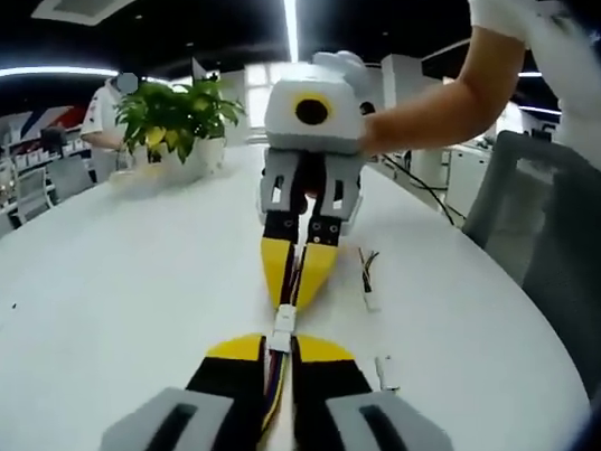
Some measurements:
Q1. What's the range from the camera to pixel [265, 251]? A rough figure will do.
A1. 16 cm

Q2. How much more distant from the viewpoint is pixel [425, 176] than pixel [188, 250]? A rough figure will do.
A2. 304 cm

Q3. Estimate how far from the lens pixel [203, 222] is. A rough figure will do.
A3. 34 cm

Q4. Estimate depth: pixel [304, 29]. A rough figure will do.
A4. 313 cm

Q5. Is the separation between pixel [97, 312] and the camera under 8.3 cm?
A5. Nope

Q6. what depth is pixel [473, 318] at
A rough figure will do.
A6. 15 cm

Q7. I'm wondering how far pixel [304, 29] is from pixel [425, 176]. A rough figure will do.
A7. 326 cm

